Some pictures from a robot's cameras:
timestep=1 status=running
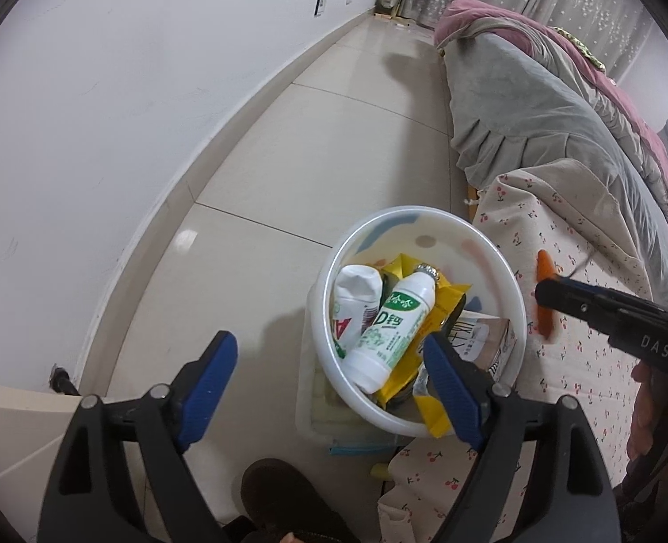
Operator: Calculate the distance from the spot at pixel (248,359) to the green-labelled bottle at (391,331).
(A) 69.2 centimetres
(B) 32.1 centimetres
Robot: B
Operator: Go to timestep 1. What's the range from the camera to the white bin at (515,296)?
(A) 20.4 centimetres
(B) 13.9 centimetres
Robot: A
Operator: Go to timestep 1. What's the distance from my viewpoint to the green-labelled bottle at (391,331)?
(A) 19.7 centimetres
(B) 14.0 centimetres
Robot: A
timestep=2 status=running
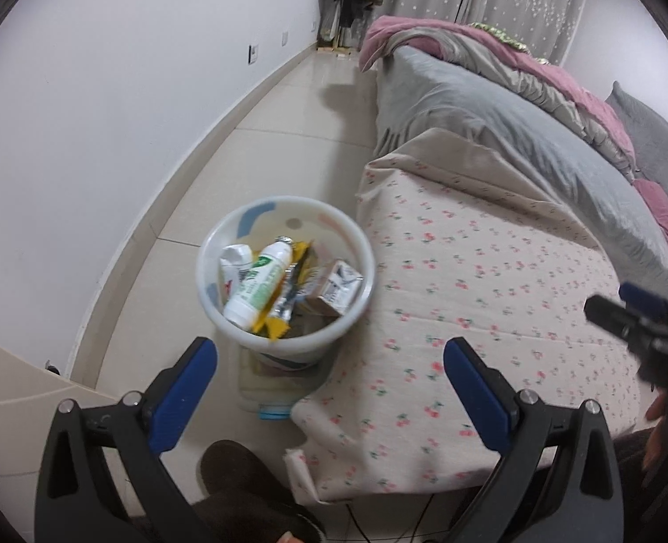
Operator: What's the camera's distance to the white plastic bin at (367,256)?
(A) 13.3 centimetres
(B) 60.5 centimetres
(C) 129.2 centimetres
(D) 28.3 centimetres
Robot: D
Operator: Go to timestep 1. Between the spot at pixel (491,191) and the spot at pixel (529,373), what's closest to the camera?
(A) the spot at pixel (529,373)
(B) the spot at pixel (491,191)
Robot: A
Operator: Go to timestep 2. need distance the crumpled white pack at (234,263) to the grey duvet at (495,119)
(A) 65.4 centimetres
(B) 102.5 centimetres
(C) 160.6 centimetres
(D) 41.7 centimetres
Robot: D
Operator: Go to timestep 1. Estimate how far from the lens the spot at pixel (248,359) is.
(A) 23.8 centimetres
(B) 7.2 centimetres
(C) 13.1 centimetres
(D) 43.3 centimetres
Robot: D
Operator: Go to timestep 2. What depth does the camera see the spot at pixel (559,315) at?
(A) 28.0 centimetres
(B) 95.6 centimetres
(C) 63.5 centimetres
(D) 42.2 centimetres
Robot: A
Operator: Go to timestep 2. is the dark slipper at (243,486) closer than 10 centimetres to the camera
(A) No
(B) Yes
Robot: A
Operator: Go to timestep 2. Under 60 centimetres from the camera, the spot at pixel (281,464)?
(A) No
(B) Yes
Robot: B
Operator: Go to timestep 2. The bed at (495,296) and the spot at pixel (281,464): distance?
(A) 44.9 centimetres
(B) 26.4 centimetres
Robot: A
